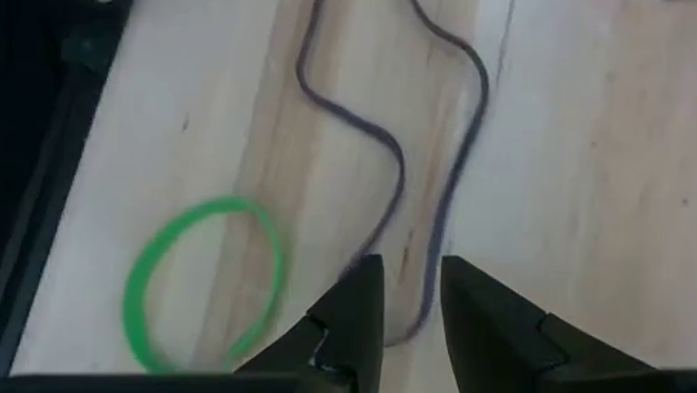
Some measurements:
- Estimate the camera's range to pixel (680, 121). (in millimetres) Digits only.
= 128
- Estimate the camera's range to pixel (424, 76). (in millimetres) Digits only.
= 153
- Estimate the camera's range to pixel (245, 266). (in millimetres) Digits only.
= 155
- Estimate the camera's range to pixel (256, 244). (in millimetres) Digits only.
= 156
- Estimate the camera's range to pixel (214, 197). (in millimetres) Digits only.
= 165
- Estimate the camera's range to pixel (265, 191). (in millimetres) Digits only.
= 160
